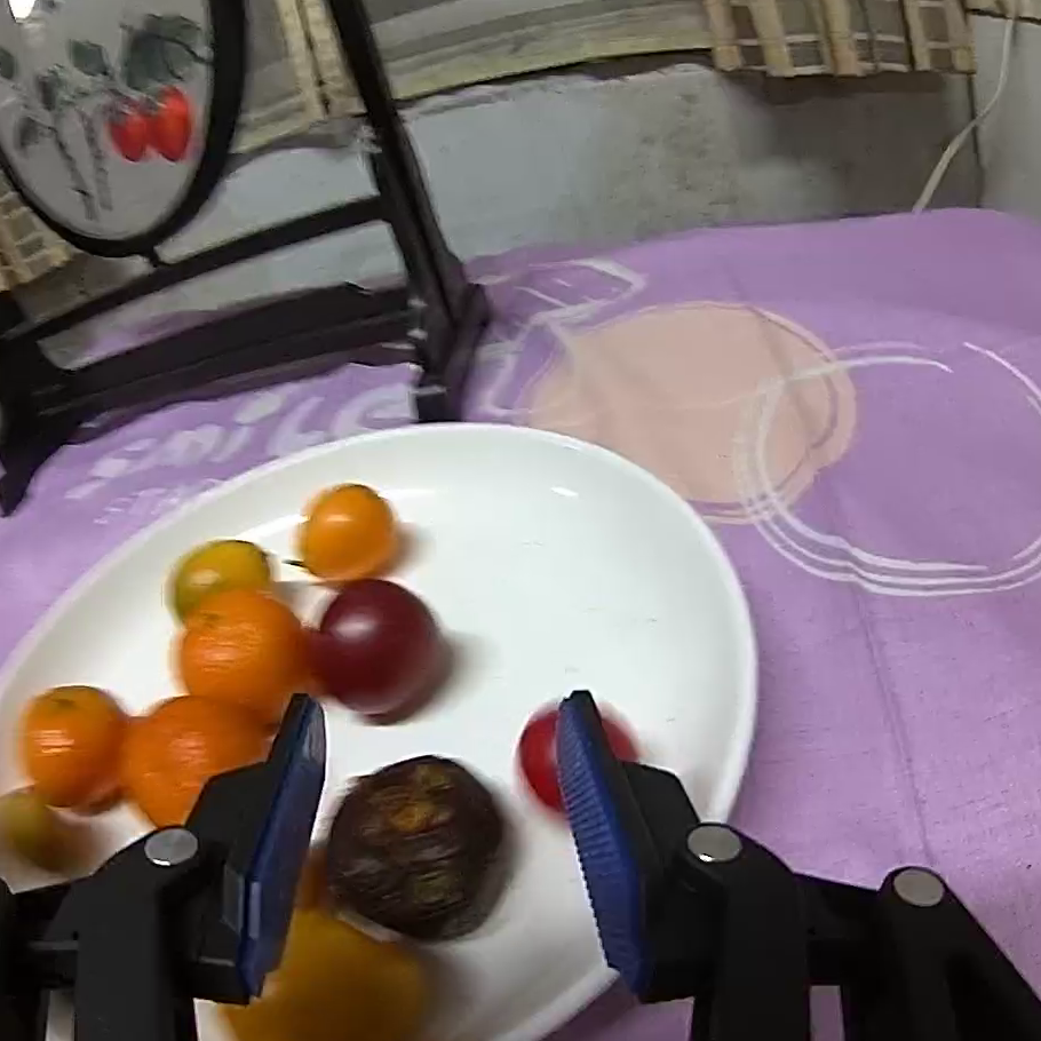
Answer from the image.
I'm trying to tell which is farther from the camera, the black stand or the dark red plum-like fruit. Answer: the black stand
the greenish citrus vs the purple tablecloth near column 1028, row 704, which is further away Answer: the greenish citrus
need width of the dark red plum-like fruit Answer: 3.8 centimeters
